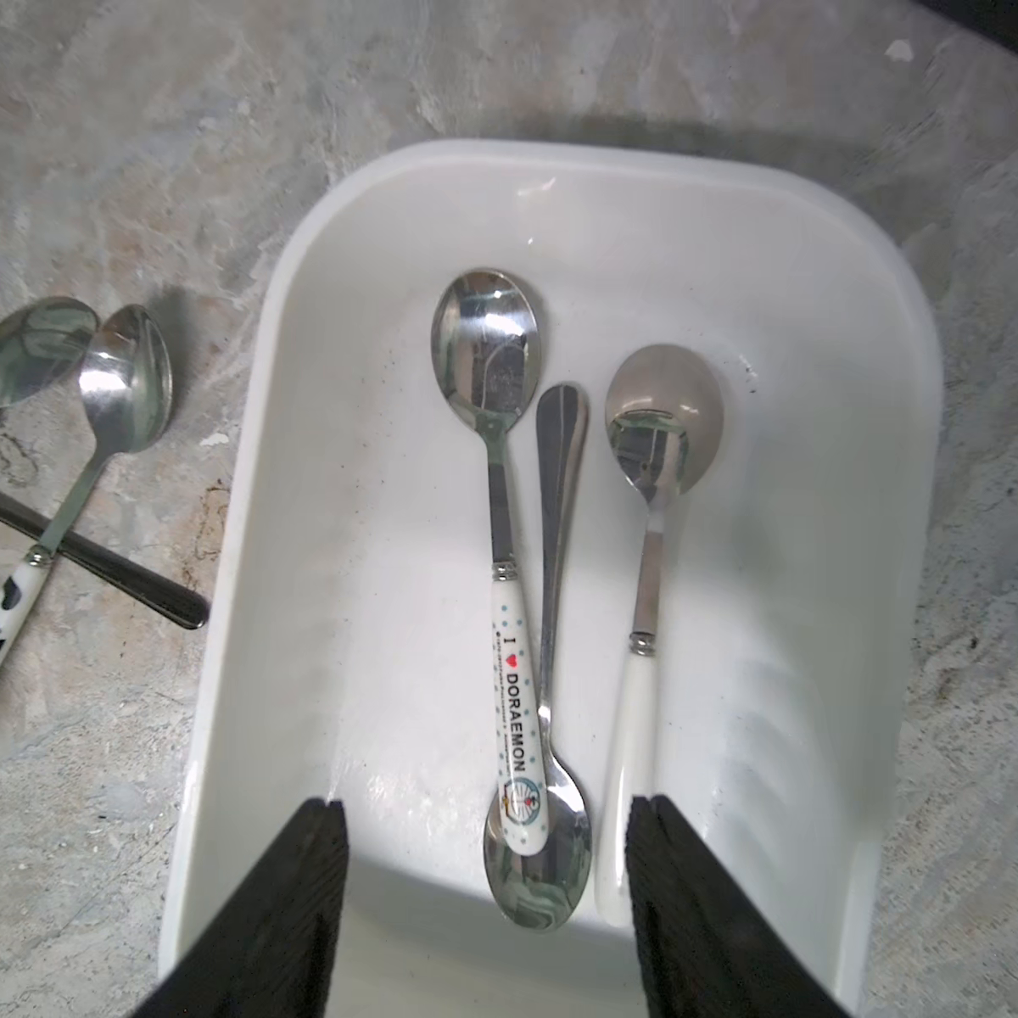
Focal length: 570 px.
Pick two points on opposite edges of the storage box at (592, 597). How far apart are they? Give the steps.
Physical size ≈ 16.5 cm
Edge pixels: (223, 550), (912, 639)
Size in pixels = sqrt((912 - 223)^2 + (639 - 550)^2) = 695 px
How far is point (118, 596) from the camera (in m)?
0.219
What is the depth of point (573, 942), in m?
0.192
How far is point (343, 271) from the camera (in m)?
0.168
